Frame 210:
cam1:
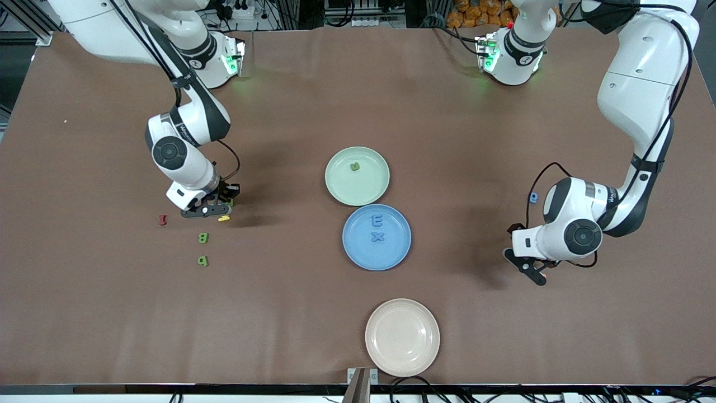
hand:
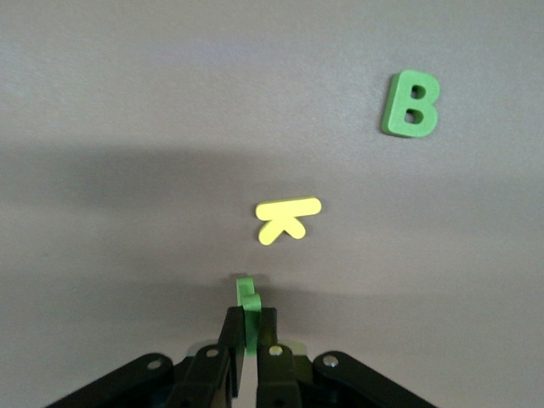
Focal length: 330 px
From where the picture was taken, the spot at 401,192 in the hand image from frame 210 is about 17.8 cm away.
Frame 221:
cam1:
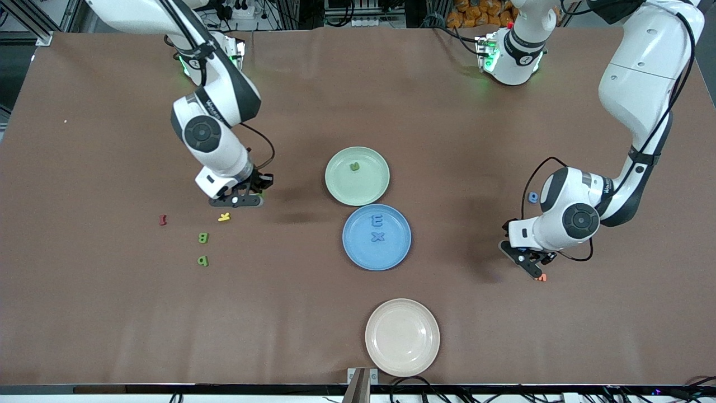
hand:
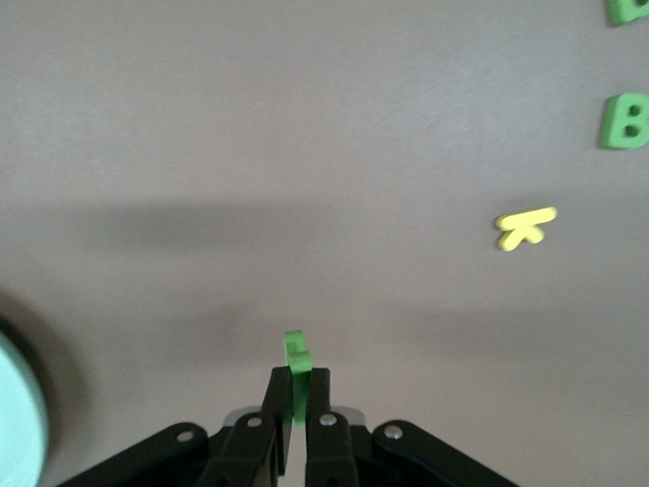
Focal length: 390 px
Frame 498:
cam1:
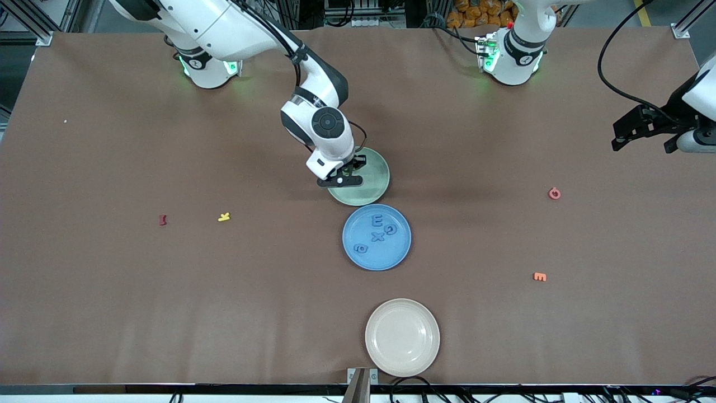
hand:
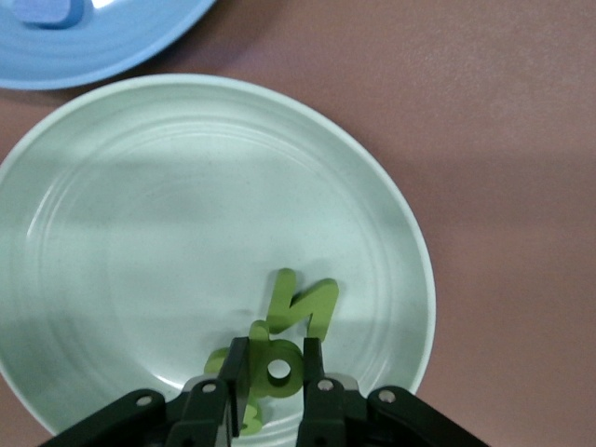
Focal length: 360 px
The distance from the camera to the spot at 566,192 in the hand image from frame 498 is 15.9 cm.
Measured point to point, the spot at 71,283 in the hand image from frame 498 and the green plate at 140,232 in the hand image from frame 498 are 4.4 cm apart.
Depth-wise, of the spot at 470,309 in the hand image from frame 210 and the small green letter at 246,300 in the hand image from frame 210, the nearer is the small green letter at 246,300 in the hand image from frame 210.
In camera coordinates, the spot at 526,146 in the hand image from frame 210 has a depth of 17.6 cm.
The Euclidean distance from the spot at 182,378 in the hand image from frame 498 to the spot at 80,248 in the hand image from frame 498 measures 8.5 cm.
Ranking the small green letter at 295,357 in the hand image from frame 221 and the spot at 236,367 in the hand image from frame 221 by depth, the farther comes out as the spot at 236,367 in the hand image from frame 221.
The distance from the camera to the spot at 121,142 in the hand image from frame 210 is 16.6 cm.
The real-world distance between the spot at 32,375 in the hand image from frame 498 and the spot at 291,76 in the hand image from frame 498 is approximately 18.6 cm.
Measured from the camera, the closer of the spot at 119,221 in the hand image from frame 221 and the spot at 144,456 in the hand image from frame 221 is the spot at 144,456 in the hand image from frame 221.
